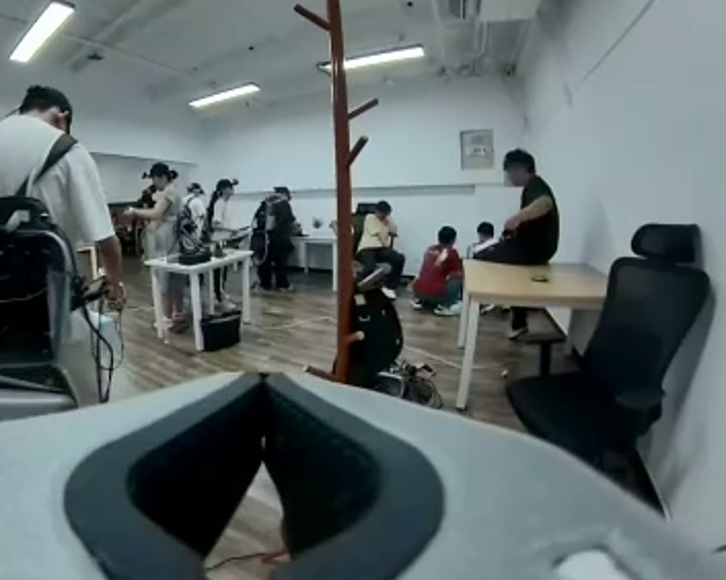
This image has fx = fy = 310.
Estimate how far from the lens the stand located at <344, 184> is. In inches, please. About 25.1in.
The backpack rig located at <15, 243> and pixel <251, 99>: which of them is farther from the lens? Pixel <251, 99>.
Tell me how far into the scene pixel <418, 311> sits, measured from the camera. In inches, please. About 148.0in.
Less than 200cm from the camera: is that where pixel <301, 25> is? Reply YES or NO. NO.
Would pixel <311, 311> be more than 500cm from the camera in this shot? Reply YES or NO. NO.
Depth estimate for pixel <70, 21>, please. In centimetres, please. About 157.3cm.
